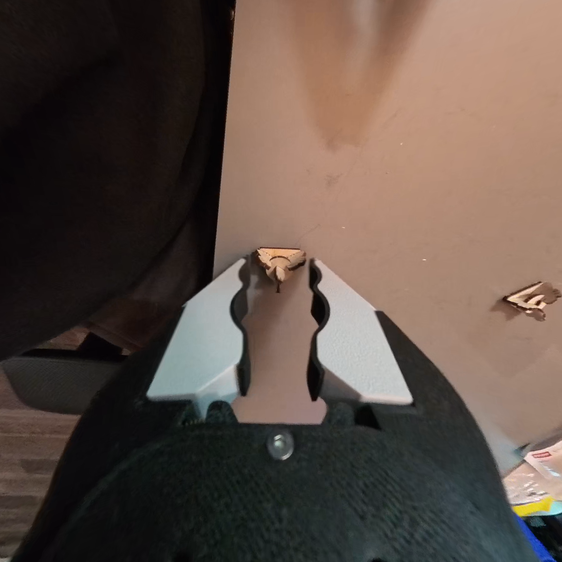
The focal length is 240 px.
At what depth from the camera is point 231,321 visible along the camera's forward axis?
0.086 m

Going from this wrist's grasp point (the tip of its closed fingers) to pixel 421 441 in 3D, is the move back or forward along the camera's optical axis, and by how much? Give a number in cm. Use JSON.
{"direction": "back", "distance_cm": 9.9}

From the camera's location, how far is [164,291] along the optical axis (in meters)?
0.193

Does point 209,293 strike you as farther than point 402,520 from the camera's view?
Yes

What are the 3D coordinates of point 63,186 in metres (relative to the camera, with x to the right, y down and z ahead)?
(-0.098, -0.043, 0.106)

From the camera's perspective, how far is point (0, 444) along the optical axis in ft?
4.373

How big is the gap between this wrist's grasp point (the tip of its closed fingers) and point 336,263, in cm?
4.2

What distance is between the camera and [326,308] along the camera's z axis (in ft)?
0.311

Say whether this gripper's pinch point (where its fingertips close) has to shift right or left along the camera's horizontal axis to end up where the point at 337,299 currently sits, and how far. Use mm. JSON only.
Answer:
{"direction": "right", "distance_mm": 24}

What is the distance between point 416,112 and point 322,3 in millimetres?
66

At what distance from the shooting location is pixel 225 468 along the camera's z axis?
0.151 ft

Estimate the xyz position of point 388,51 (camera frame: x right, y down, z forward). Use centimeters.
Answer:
(5.1, -11.0, 11.3)

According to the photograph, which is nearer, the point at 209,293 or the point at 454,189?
the point at 209,293

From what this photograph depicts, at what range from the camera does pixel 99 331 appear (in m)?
0.243

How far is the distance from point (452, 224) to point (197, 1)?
0.593 feet

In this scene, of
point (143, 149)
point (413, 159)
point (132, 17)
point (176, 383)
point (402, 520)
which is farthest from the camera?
point (413, 159)

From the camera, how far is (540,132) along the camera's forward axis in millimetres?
135

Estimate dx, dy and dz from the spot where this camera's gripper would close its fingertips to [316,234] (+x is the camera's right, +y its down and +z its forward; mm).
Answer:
(23, -16, 3)

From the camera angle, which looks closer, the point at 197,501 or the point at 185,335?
the point at 197,501

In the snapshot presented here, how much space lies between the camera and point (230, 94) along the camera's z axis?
0.116m

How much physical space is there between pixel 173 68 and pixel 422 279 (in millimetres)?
196

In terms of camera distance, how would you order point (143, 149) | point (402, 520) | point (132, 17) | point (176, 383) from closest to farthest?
point (402, 520) → point (176, 383) → point (132, 17) → point (143, 149)

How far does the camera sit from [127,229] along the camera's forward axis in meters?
0.132

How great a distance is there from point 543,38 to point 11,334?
1.024 ft

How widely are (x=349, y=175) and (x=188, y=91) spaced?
9.2cm

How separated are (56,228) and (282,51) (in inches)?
5.30

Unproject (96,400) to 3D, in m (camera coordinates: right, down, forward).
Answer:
(-0.048, 0.031, 0.062)
